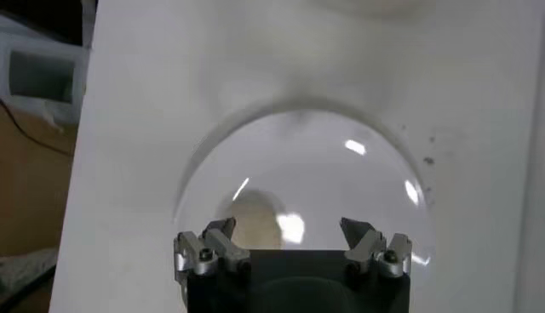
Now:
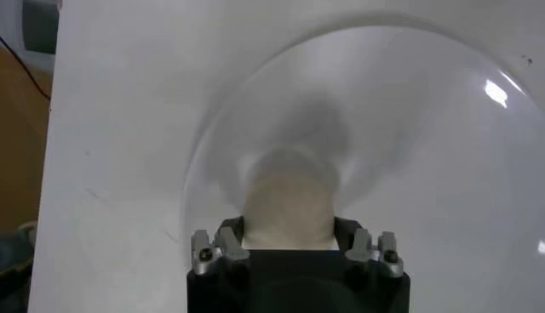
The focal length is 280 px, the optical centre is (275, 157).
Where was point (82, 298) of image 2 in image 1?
[92, 300]
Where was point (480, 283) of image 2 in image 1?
hidden
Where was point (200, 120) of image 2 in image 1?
[187, 161]
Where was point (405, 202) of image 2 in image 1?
[336, 216]
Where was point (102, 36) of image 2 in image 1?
[114, 101]
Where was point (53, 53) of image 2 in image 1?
[39, 88]
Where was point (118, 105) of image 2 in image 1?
[125, 151]
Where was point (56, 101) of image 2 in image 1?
[77, 148]
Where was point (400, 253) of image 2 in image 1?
hidden
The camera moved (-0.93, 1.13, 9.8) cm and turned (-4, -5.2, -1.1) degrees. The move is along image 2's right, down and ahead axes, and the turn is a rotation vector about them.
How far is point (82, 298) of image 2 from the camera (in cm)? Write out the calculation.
Same point in image 1: (92, 300)
Lens distortion: small
Without the rotation = (92, 300) rotated by (4, 5.2, 1.1) degrees = (129, 267)
Disparity in x = 129 - 82 = 47 px
Pixels from centre = 129 - 275 = -146 px
Depth = (focal length * move right - pixels from centre * move ahead) / disparity = (280 * (-0.93) - (-146) * 9.8) / 47 = (-260.4 - (-1430.8)) / 47 = 1170.4 / 47 = 24.9 cm
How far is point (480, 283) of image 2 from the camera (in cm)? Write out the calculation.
Same point in image 1: hidden, so can't triangulate
Depth by eye: about 25.1 cm
